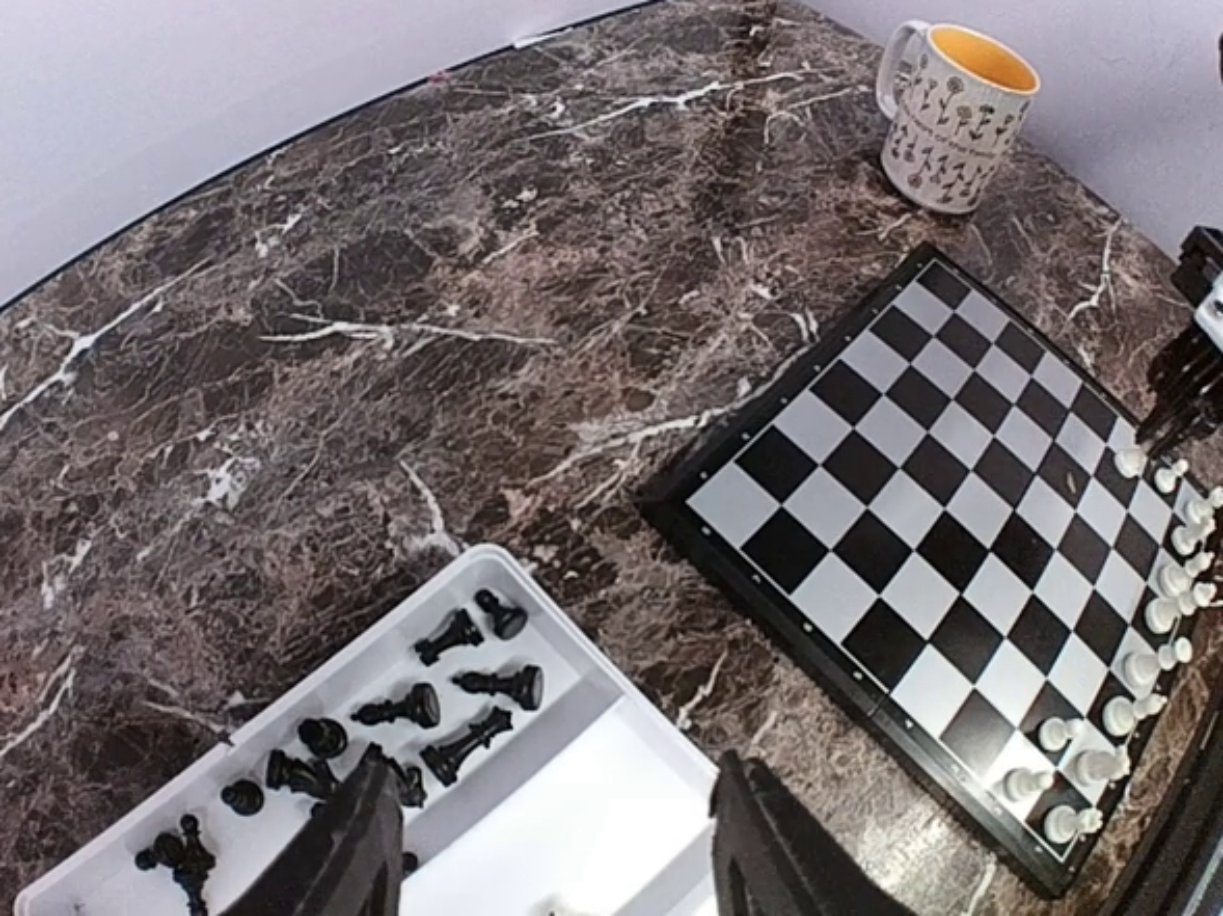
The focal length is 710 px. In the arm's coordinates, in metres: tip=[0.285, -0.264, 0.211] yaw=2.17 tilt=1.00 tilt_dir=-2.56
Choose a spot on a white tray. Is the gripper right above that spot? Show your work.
White tray: pixel (580, 813)
Going straight down, the gripper lands at: (542, 824)
Gap right in the image ≈ 0.015 m
Gap up in the image ≈ 0.004 m
Image right, in the arm's axes = (cos(yaw), sin(yaw)) = (cos(2.17), sin(2.17)) = (-0.564, 0.826)
Image up, in the arm's axes = (-sin(yaw), cos(yaw)) = (-0.826, -0.564)
Move = gap right × image right + gap up × image up = 0.015 × (-0.564, 0.826) + 0.004 × (-0.826, -0.564) = (-0.012, 0.010) m
Goal = tip + move = (0.285, -0.264) + (-0.012, 0.010) = (0.273, -0.254) m
Length of the move = √((-0.012)² + 0.010²) = 0.016 m
Lined up (within 0.02 m)? 0.016 < 0.02, so yes
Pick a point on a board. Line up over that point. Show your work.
Board: pixel (920, 509)
Going straight down, the gripper lands at: (542, 824)
Gap right in the image ≈ 0.187 m
Gap up in the image ≈ 0.130 m
Image right, in the arm's axes = (cos(yaw), sin(yaw)) = (cos(2.17), sin(2.17)) = (-0.564, 0.826)
Image up, in the arm's axes = (-sin(yaw), cos(yaw)) = (-0.826, -0.564)
Move = gap right × image right + gap up × image up = 0.187 × (-0.564, 0.826) + 0.130 × (-0.826, -0.564) = (-0.213, 0.081) m
Goal = tip + move = (0.285, -0.264) + (-0.213, 0.081) = (0.072, -0.183) m
Length of the move = √((-0.213)² + 0.081²) = 0.228 m
Lined up to begin with (within 0.02 m)? 0.228 ≥ 0.02, so no
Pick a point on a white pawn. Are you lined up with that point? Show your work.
White pawn: pixel (1022, 782)
Going straight down, the gripper lands at: (542, 824)
Gap right in the image ≈ 0.211 m
Gap up in the image ≈ -0.010 m, ignoring height (the point only appears above the landing spot because of the viewpoint)
Image right, in the arm's axes = (cos(yaw), sin(yaw)) = (cos(2.17), sin(2.17)) = (-0.564, 0.826)
Image up, in the arm's axes = (-sin(yaw), cos(yaw)) = (-0.826, -0.564)
Move = gap right × image right + gap up × image up = 0.211 × (-0.564, 0.826) + (-0.010) × (-0.826, -0.564) = (-0.111, 0.180) m
Goal = tip + move = (0.285, -0.264) + (-0.111, 0.180) = (0.174, -0.084) m
Length of the move = √((-0.111)² + 0.180²) = 0.211 m
Lined up (within 0.02 m)? 0.211 ≥ 0.02, so no
